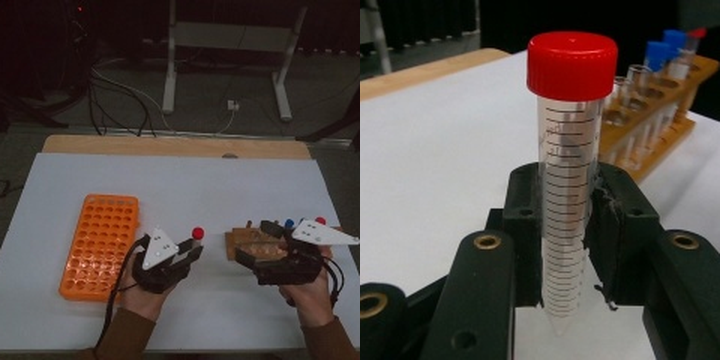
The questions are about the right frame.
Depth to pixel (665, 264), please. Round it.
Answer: The camera is 7 centimeters from pixel (665, 264).
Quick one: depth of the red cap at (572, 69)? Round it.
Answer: I'd say 6 centimeters.
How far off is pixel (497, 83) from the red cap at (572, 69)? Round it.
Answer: That's roughly 42 centimeters.
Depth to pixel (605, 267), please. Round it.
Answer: Roughly 8 centimeters from the viewpoint.
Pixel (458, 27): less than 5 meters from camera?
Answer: yes
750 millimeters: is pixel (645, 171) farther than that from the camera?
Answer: no
